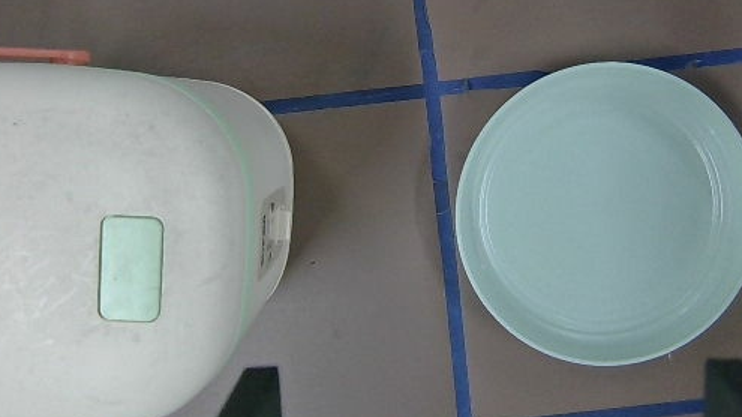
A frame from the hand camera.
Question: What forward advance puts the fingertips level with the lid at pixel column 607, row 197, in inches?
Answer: Something like 12.4 inches.

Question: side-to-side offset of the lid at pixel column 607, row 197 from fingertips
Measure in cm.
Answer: Roughly 10.4 centimetres right.

